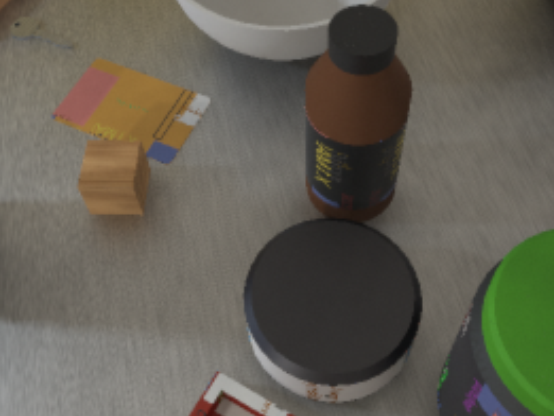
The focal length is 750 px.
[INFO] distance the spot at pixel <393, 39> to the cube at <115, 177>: 17.1 cm.
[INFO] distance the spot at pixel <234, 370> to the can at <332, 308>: 6.2 cm.
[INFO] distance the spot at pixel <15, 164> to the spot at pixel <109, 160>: 7.5 cm.
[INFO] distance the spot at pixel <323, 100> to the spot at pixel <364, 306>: 9.8 cm.
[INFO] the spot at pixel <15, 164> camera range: 44.7 cm.
